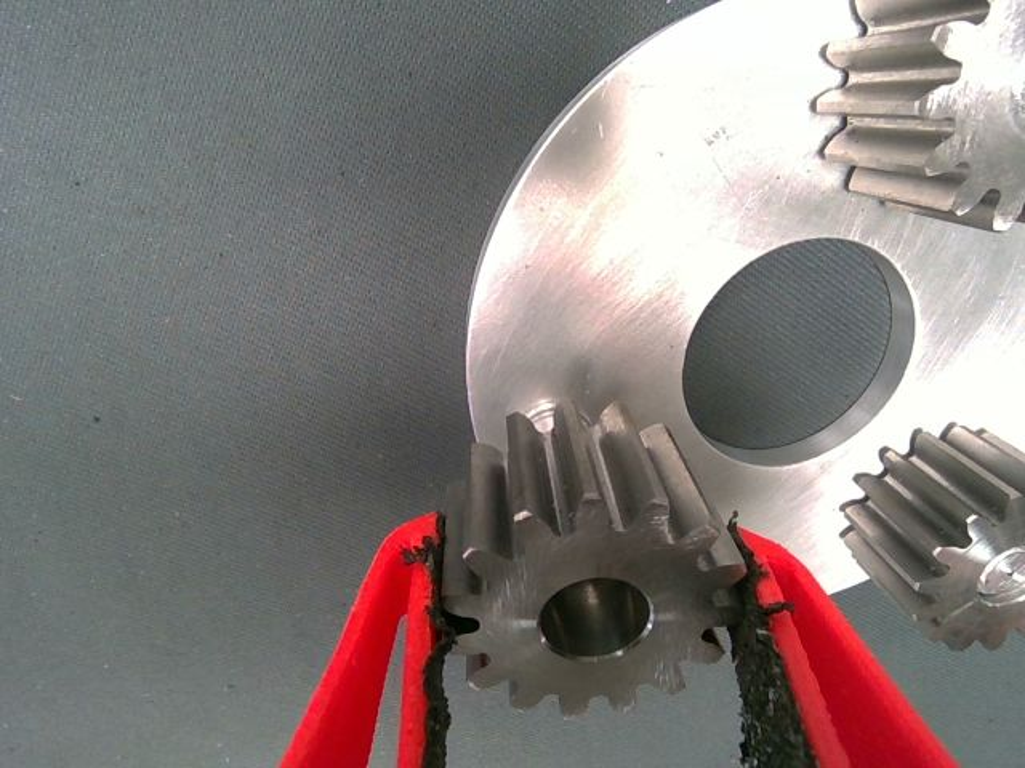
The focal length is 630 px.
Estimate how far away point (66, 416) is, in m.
0.125
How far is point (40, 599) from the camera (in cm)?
14.3
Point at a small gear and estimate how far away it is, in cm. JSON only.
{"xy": [593, 564], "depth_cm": 8.0}
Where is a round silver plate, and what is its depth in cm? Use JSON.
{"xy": [681, 168], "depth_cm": 10.5}
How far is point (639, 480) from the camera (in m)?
0.081
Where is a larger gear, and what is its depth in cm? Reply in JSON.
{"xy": [931, 100], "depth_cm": 8.3}
